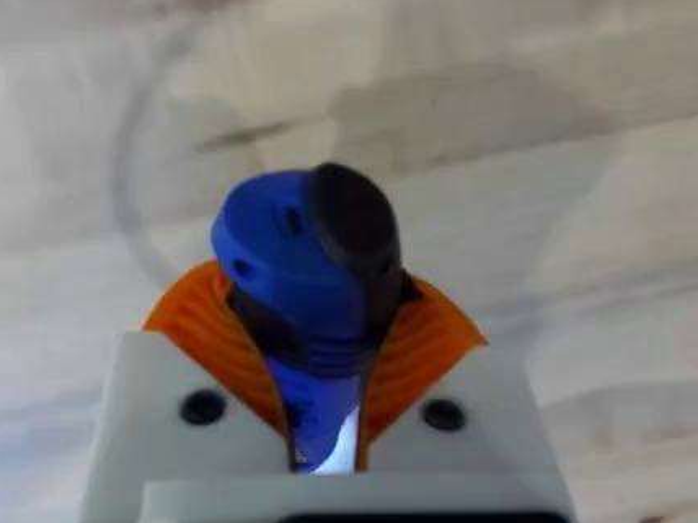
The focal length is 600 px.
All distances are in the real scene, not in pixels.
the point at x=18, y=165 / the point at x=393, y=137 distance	18.4 cm
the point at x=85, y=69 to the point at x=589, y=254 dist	27.0 cm
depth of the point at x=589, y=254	32.5 cm
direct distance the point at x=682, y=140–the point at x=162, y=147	26.1 cm
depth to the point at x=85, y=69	27.0 cm
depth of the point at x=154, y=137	28.4 cm
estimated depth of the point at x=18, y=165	28.1 cm
